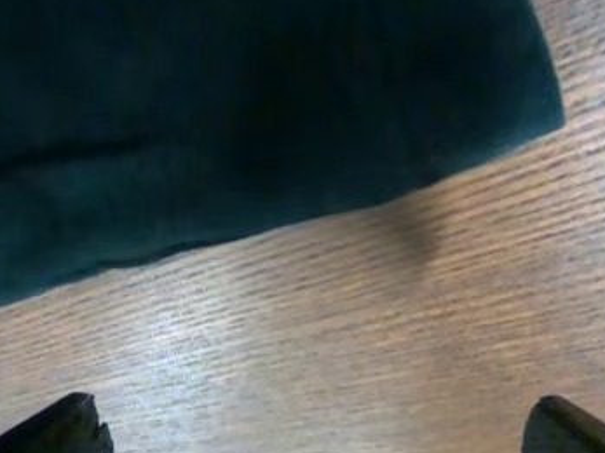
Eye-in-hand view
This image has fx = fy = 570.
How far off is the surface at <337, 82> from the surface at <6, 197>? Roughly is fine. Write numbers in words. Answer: eight centimetres
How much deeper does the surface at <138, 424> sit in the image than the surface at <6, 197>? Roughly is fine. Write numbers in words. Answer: five centimetres
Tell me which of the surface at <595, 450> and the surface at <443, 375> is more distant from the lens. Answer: the surface at <443, 375>
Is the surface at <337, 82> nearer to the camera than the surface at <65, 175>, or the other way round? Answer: the surface at <337, 82>
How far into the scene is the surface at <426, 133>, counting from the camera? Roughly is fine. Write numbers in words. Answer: ten centimetres
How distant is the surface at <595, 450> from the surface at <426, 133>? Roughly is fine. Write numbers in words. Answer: six centimetres
